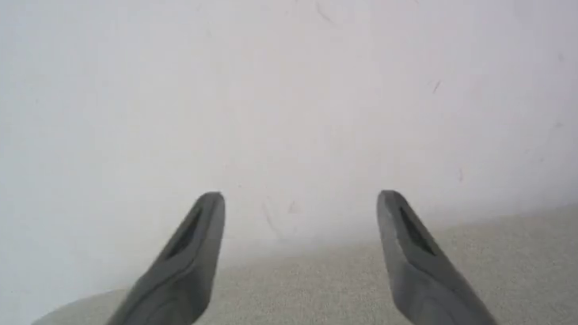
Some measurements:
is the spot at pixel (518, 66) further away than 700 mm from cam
nope
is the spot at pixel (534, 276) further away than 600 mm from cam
nope
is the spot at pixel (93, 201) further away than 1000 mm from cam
nope
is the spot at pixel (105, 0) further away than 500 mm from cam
nope
